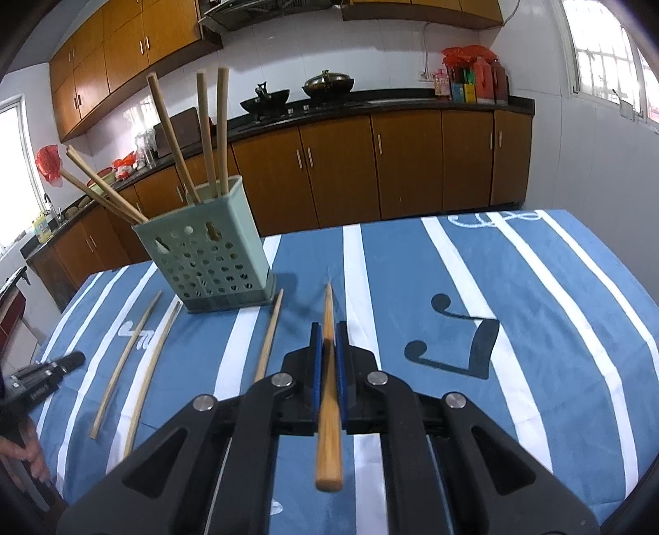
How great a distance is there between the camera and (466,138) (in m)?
1.186

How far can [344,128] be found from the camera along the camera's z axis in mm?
1174

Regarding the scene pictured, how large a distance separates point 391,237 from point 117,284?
1.833 feet

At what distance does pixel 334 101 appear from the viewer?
4.278ft

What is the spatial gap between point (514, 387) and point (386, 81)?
1955 mm

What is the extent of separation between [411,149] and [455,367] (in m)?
1.344

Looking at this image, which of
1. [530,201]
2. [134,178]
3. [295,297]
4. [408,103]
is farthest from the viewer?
[530,201]

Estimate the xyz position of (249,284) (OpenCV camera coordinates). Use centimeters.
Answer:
(-9.1, 1.9, 28.3)

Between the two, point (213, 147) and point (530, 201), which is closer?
point (213, 147)

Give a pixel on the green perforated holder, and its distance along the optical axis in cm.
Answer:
(206, 259), 25.4 cm

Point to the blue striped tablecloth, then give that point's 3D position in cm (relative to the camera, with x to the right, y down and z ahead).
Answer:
[536, 309], at (23.5, 4.6, 21.2)

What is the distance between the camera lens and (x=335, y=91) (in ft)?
4.017

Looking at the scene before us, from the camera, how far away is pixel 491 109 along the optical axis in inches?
41.91

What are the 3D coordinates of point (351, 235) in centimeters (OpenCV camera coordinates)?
(3.6, -5.1, 39.0)

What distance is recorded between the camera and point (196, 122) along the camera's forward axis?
1.477 m

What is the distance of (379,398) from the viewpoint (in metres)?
0.071

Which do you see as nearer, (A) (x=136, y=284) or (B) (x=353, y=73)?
(A) (x=136, y=284)

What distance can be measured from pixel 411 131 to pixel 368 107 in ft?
0.891

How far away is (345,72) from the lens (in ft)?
4.571
